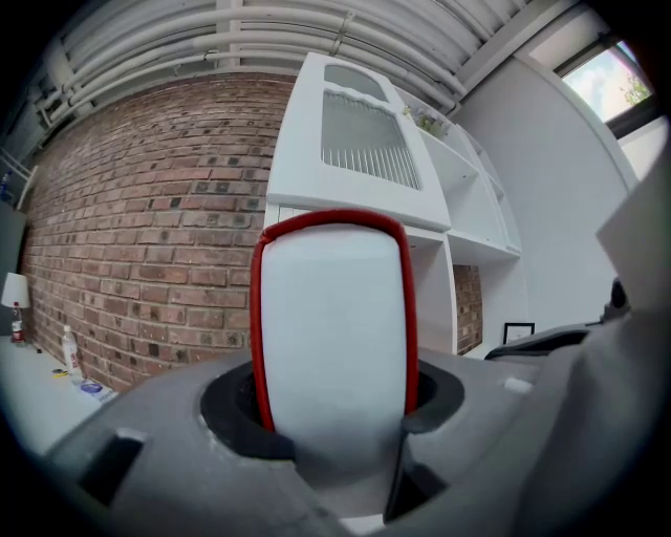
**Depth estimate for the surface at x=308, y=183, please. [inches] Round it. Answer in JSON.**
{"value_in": 7}

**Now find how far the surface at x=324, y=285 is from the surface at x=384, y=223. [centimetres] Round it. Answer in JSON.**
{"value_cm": 4}

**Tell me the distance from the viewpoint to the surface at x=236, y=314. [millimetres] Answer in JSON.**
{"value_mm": 388}

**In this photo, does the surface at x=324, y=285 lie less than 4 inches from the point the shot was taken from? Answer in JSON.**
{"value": true}

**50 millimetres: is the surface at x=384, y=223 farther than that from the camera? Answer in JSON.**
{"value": true}

